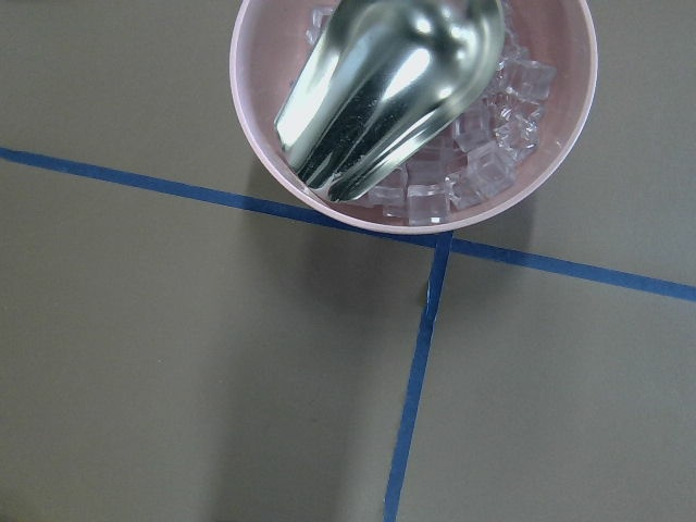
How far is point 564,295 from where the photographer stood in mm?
346

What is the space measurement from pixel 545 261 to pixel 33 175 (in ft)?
1.263

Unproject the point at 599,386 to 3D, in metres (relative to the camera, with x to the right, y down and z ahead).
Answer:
(0.168, 0.085, 0.337)

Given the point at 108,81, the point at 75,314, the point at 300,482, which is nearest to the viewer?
the point at 300,482

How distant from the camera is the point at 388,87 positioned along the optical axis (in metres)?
0.291

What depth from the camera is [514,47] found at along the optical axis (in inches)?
12.49

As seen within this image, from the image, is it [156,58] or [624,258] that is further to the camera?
[156,58]

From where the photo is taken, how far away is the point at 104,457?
1.152 ft

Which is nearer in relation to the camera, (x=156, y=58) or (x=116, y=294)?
(x=116, y=294)

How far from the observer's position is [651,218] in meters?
0.350

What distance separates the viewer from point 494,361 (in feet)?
1.127

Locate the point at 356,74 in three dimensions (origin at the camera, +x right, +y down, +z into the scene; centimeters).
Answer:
(0.4, -10.7, 29.2)

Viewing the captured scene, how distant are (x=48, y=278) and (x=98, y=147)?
0.346ft

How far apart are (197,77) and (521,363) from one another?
317mm

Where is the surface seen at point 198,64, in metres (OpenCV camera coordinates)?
(-0.116, -0.150, 0.387)

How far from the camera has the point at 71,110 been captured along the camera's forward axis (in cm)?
38.9

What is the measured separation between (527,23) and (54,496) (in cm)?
45.0

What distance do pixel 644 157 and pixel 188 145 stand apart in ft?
1.086

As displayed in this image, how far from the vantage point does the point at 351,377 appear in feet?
1.142

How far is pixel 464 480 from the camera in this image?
1.098 ft

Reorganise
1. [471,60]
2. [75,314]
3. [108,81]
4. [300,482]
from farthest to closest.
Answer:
[108,81] → [75,314] → [300,482] → [471,60]

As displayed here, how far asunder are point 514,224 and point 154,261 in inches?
10.26
